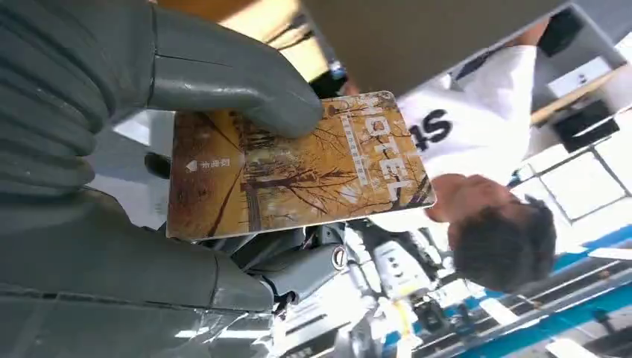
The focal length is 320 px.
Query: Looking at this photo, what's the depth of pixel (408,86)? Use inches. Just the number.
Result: 13.3
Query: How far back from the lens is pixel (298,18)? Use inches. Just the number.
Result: 20.4
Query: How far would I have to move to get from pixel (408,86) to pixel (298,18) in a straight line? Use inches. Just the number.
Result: 10.8
